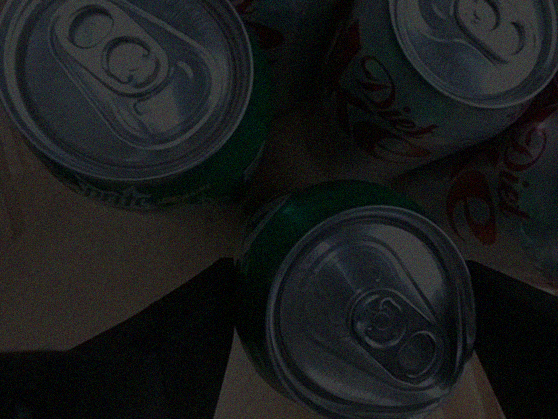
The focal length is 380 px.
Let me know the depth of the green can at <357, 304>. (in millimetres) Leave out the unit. 82
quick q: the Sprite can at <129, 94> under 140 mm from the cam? Yep
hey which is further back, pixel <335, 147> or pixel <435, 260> pixel <335, 147>
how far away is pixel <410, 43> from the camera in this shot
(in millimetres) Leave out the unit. 95
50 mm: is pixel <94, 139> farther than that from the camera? Yep
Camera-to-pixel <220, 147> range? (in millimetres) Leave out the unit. 88
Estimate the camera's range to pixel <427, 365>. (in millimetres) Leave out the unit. 81
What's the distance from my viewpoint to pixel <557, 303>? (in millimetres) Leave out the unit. 70
